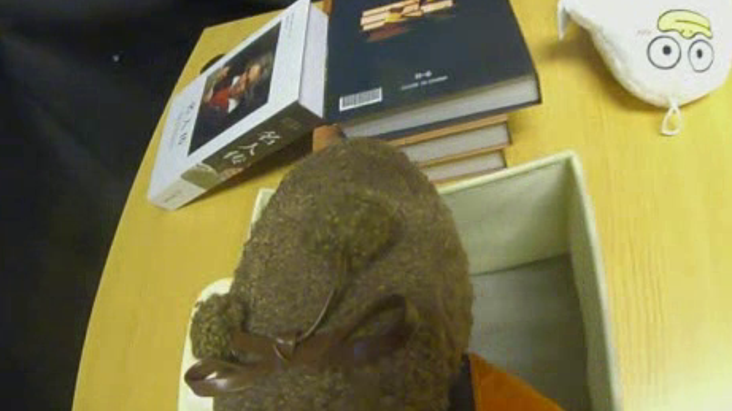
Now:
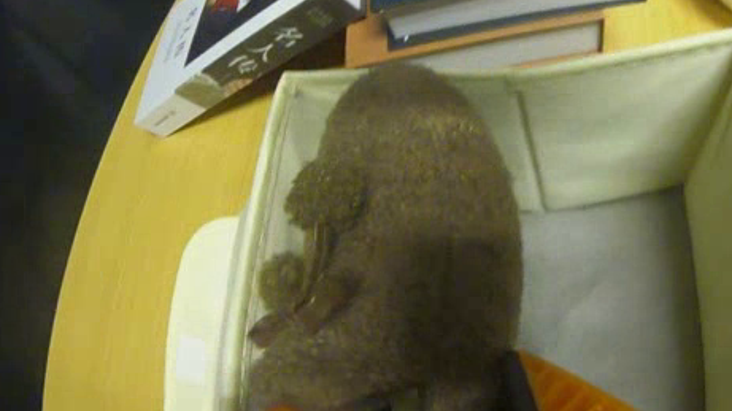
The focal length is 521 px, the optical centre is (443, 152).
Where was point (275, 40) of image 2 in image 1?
[259, 140]
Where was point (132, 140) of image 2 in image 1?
[145, 212]
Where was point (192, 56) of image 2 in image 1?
[193, 147]
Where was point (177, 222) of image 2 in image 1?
[185, 283]
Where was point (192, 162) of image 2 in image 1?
[197, 233]
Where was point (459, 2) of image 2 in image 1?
[394, 114]
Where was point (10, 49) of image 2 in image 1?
[26, 121]
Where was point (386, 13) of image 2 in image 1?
[340, 124]
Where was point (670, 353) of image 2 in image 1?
[565, 378]
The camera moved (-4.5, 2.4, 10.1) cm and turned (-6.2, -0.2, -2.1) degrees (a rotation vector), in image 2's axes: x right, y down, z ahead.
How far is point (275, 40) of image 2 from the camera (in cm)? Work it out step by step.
Match in image 1: (259, 140)
Lens distortion: too large to triangulate
Depth ≈ 35.9 cm
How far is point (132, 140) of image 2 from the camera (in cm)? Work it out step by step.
Match in image 1: (145, 212)
Lens distortion: too large to triangulate
Depth ≈ 47.2 cm
